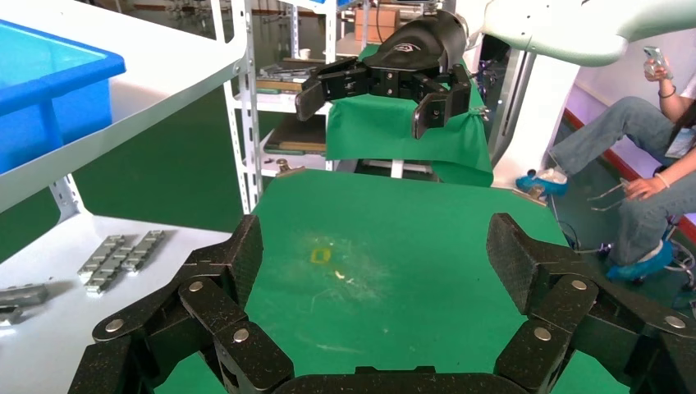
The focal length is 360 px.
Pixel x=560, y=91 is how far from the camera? 1.71 metres
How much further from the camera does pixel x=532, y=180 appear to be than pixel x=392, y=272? 1.30 metres
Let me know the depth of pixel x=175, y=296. 0.11 metres
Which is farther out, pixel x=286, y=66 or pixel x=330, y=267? Pixel x=286, y=66
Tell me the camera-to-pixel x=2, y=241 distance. 1.70 metres
